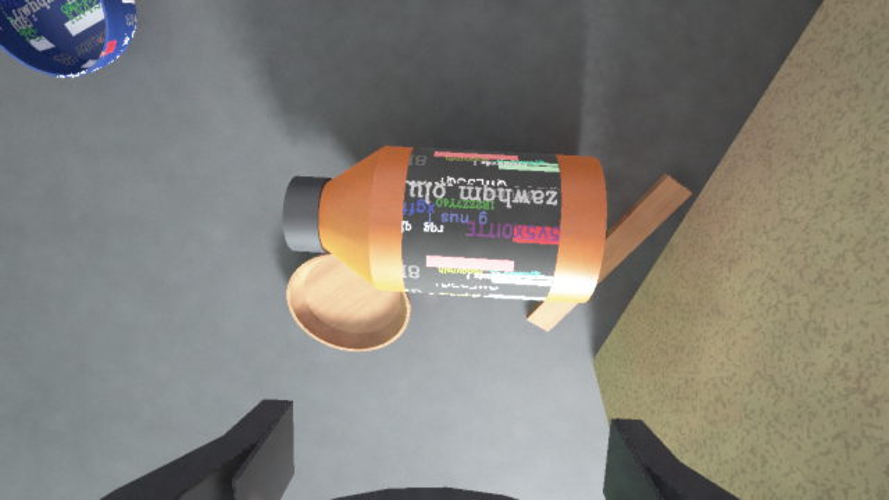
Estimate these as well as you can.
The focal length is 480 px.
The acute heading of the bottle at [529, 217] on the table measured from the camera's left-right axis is 2 deg.
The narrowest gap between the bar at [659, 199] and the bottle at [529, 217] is 1.4 centimetres.
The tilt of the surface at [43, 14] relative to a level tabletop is 0 deg.
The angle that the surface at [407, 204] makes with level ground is 40 deg.
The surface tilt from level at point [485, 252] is 10 deg.
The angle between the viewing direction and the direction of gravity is 33 deg.
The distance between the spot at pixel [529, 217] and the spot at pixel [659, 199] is 7.8 centimetres.
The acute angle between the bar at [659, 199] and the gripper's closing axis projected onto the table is 59 deg.
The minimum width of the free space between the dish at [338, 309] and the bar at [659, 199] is 5.9 centimetres.
